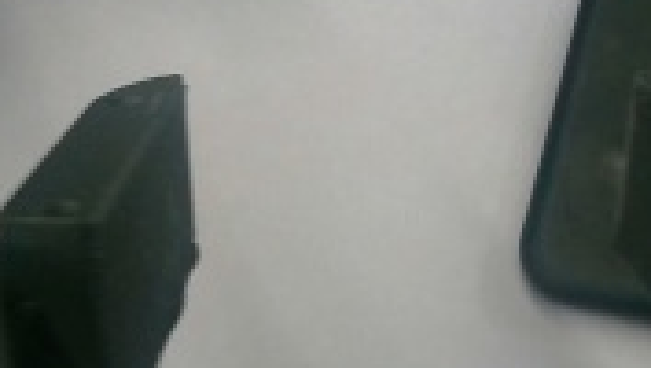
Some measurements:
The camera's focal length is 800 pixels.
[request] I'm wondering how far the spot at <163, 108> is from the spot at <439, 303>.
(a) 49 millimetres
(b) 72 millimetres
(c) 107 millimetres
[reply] (c) 107 millimetres
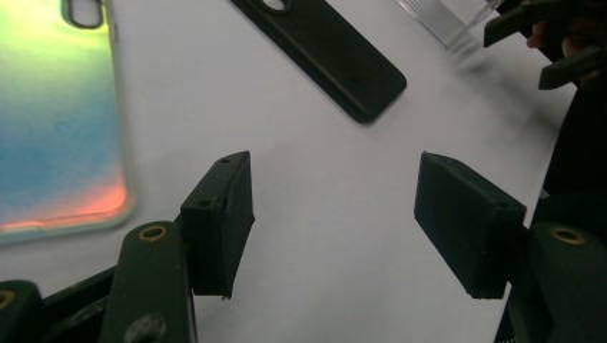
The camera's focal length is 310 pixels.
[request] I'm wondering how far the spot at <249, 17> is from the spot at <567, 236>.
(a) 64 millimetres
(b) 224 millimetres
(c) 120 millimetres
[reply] (b) 224 millimetres
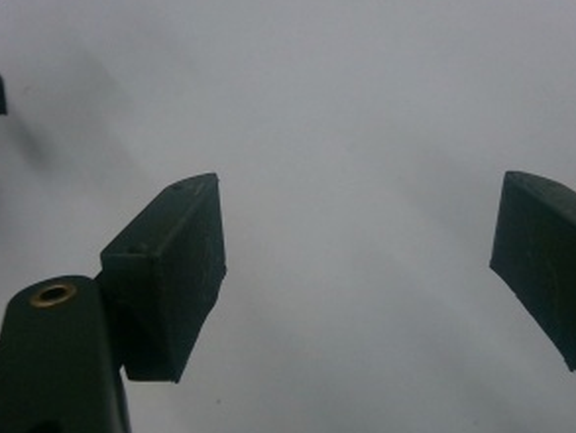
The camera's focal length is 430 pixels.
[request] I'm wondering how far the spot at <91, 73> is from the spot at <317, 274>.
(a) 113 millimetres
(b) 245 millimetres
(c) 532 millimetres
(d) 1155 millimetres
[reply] (b) 245 millimetres
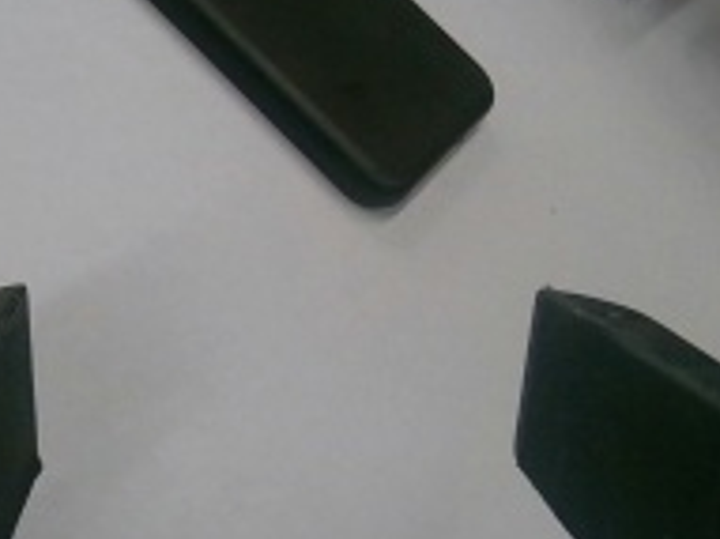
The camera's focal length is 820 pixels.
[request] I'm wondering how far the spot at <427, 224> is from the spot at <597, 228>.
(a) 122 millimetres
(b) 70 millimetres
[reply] (b) 70 millimetres
